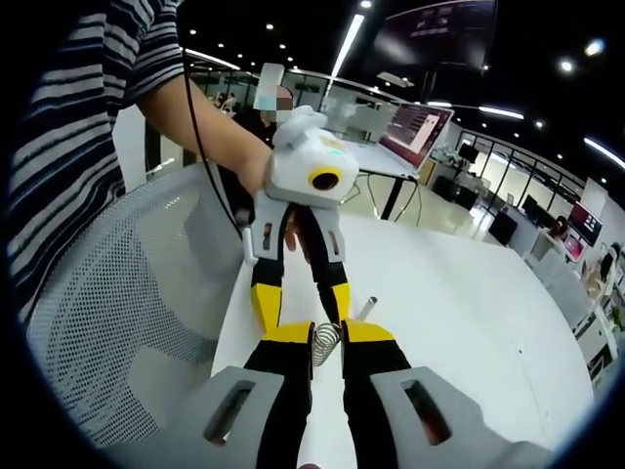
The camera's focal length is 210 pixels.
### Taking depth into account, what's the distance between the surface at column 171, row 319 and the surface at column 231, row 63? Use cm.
Approx. 700.1 cm

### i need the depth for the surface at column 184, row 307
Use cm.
Approx. 20.1 cm

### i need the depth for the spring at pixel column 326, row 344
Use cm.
Approx. 11.6 cm

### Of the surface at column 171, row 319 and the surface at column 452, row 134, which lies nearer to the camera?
The surface at column 171, row 319

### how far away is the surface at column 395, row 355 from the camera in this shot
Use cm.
Approx. 6.9 cm

